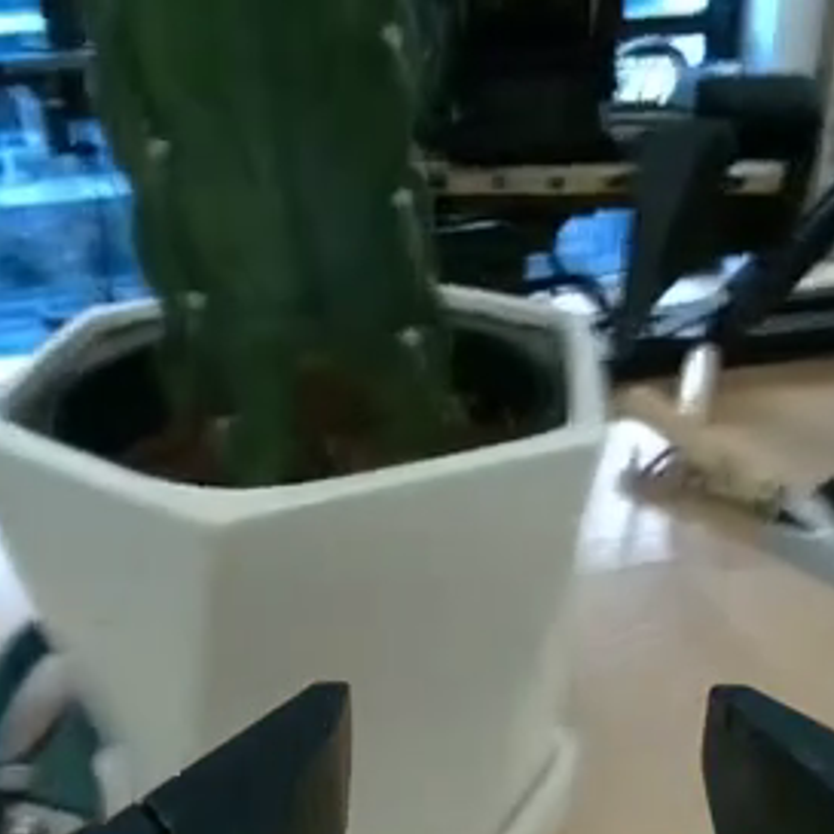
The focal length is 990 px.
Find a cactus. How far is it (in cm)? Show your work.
Pixel: (258, 87)
Edge pixels: (134, 243), (429, 215)
Apparent span = sqrt((429 - 134)^2 + (243 - 215)^2) = 296 px
Physical span ≈ 5.7 cm
Distance = focal length * physical span / apparent span = 990 * 5.7 / 296 = 19.1 cm
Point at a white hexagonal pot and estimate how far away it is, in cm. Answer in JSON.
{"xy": [380, 578], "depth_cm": 18.0}
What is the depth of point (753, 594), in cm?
38.0
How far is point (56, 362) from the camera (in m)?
0.231
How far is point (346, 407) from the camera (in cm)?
20.7
